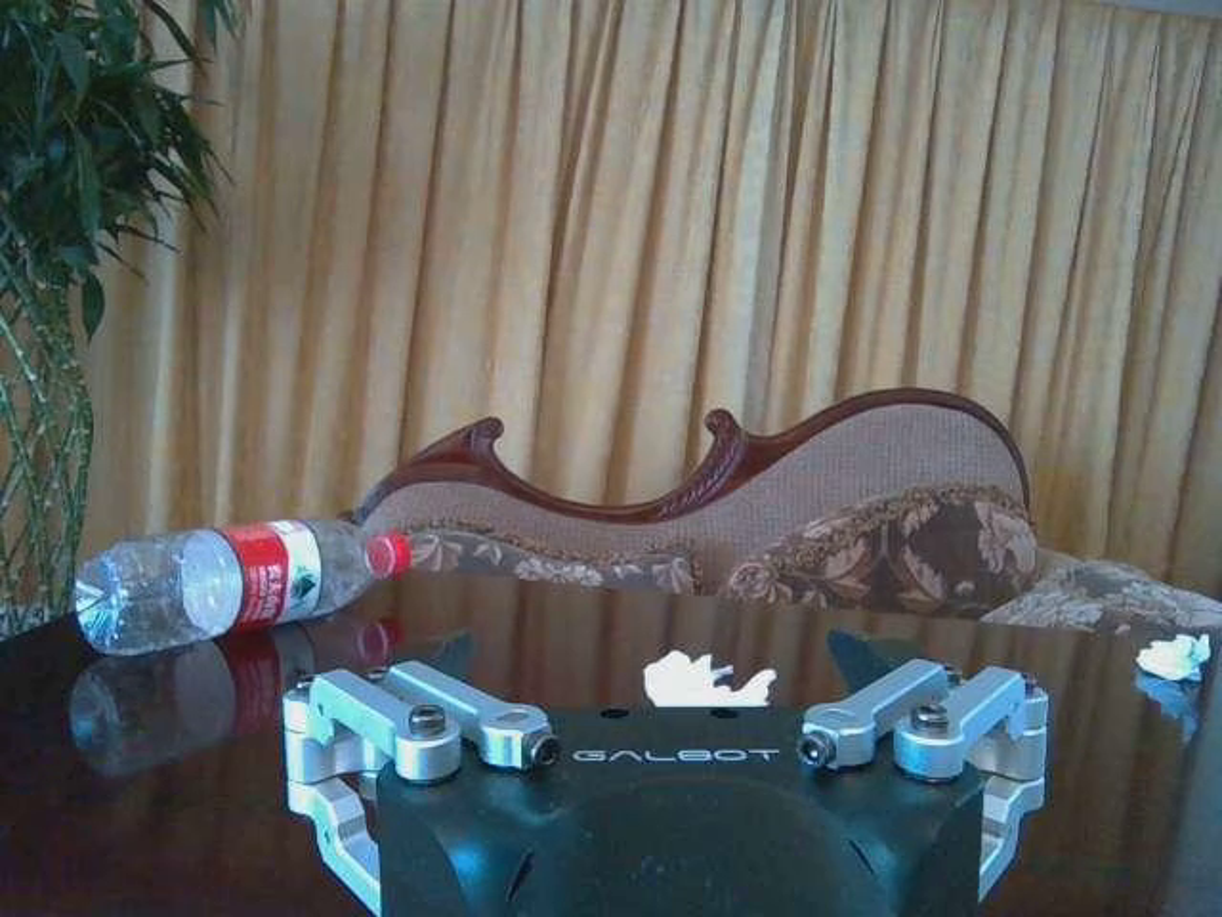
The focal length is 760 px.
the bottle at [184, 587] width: 5.9 cm
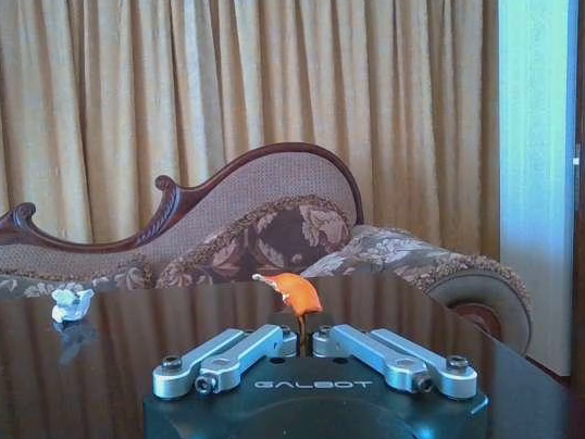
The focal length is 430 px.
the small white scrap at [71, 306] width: 3.5 cm
